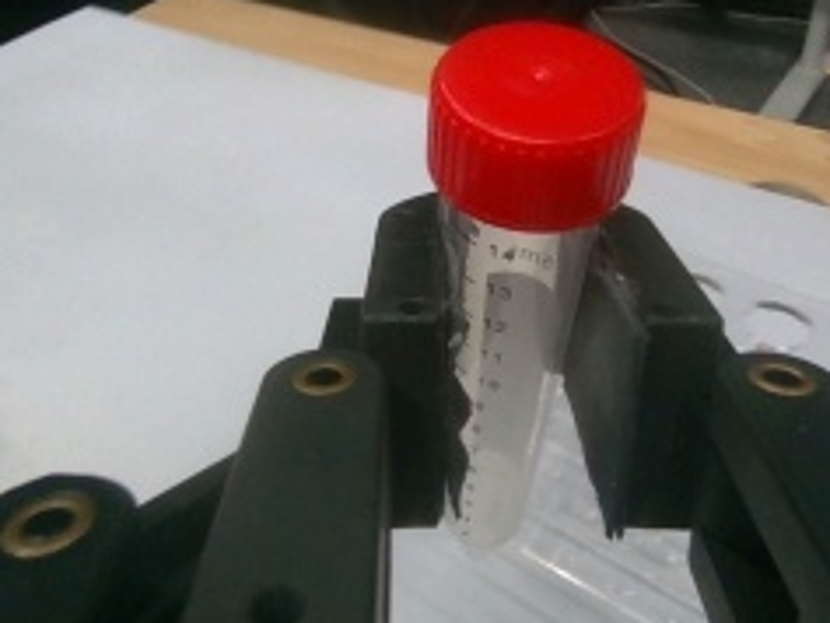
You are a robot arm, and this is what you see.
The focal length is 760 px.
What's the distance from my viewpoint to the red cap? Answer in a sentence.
In camera coordinates, the red cap has a depth of 6 centimetres.
